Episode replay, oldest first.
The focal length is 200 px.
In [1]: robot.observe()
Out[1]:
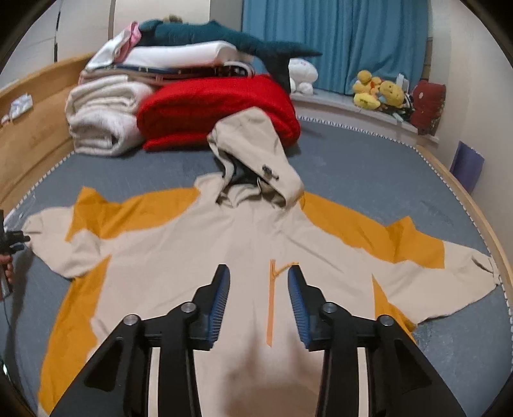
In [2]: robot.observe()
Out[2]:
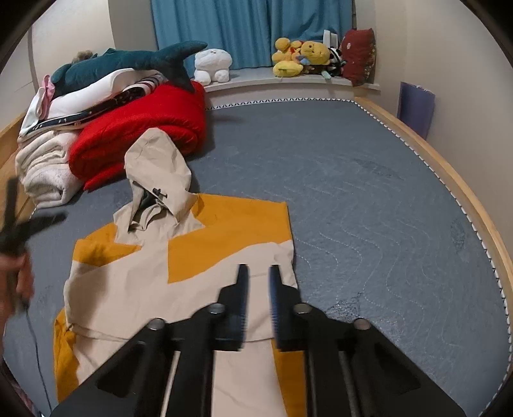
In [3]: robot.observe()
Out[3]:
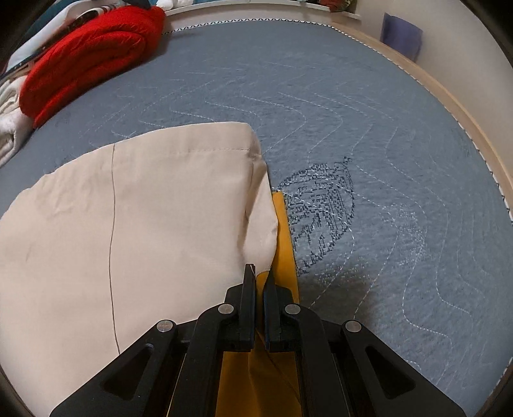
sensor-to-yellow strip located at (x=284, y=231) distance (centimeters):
13.3
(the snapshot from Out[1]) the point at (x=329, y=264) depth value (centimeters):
30.3
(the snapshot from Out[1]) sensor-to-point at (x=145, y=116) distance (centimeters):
52.6
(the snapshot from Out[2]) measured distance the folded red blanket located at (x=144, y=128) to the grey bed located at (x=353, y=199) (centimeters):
59.6
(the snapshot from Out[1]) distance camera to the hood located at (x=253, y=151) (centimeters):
42.3
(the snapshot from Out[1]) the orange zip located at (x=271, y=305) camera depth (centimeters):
25.2
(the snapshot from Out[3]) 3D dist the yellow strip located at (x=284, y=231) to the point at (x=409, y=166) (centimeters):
18.6
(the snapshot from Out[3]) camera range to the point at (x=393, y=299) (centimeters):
12.1
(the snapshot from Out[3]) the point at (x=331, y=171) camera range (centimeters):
17.4
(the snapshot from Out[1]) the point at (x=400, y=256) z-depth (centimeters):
28.9
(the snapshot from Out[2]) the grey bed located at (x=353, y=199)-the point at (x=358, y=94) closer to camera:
grey bed located at (x=353, y=199)
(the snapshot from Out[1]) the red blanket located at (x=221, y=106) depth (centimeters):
49.3
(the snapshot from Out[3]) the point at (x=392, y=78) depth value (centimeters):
31.4
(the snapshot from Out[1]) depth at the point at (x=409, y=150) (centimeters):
83.2
